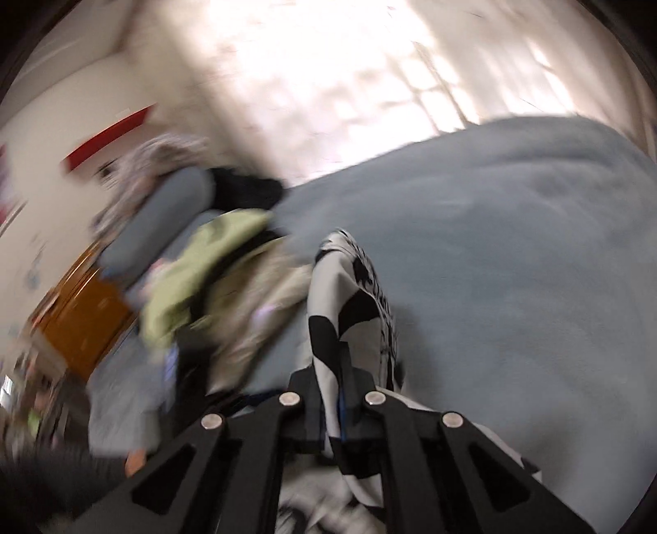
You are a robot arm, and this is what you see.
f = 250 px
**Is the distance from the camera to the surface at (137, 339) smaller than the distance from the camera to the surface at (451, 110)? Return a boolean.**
False

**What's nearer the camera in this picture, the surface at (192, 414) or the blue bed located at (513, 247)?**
surface at (192, 414)

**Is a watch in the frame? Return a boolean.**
False

